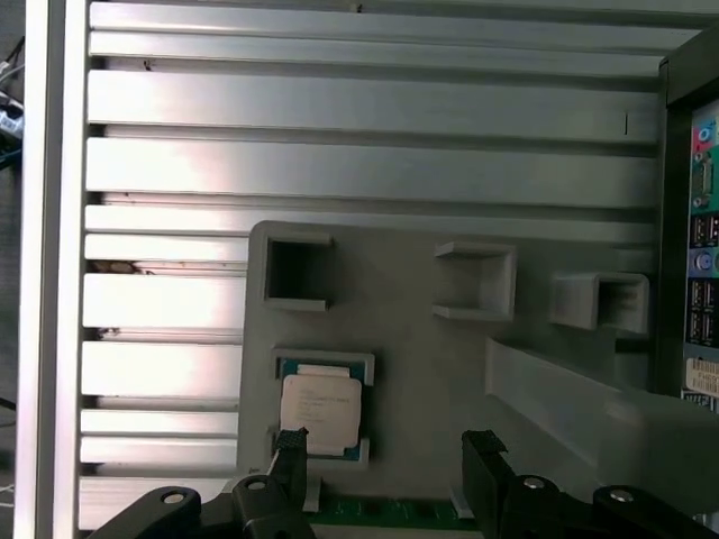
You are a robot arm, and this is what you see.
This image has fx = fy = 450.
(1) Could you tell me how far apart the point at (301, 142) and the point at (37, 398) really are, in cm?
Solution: Approximately 21 cm.
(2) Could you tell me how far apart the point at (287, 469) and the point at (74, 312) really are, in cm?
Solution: Approximately 20 cm.
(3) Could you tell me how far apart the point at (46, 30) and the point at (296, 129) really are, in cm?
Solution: Approximately 15 cm.
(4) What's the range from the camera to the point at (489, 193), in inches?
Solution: Approximately 10 in.
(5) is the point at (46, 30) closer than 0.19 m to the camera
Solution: No.
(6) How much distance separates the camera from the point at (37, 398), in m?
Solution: Approximately 0.25 m.
